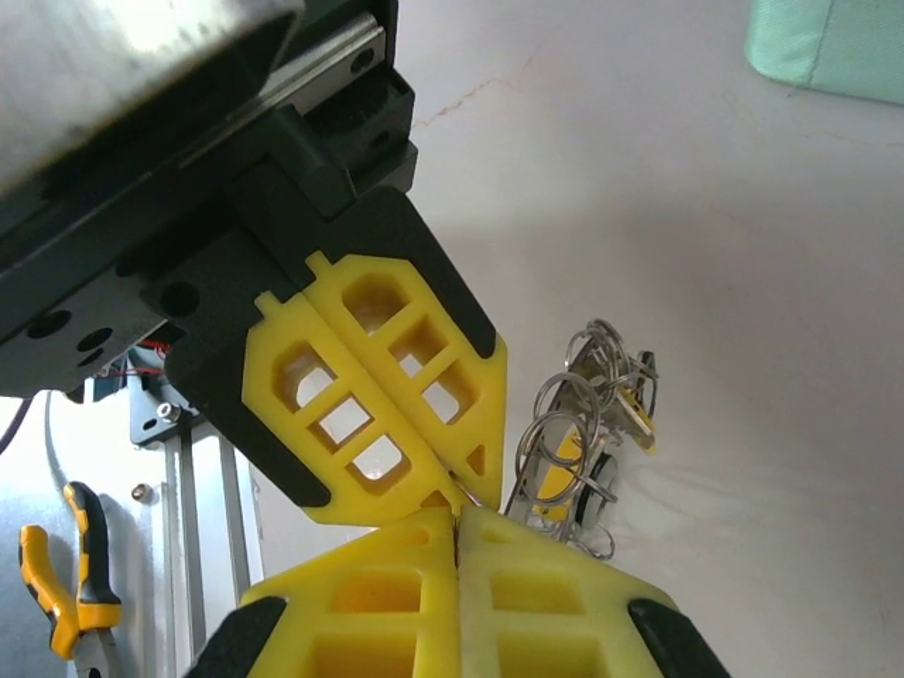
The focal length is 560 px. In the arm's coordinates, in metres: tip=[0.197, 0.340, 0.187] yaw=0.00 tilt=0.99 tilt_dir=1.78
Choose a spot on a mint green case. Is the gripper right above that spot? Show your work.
Mint green case: pixel (829, 45)
Spot straight below the gripper: (573, 595)
Gap right in the image ≈ 0.159 m
Gap up in the image ≈ 0.251 m
Image right, in the arm's axes = (cos(yaw), sin(yaw)) = (cos(0.00), sin(0.00)) = (1.000, 0.000)
Image up, in the arm's axes = (-sin(yaw), cos(yaw)) = (0.000, 1.000)
Move = gap right · image right + gap up · image up = 0.159 · (1.000, 0.000) + 0.251 · (0.000, 1.000) = (0.159, 0.251) m
New position = tip + move = (0.197, 0.340) + (0.159, 0.251) = (0.356, 0.591) m
Length of the move = √(0.159² + 0.251²) = 0.297 m
Lined up (within 0.02 m)? 0.297 ≥ 0.02, so no
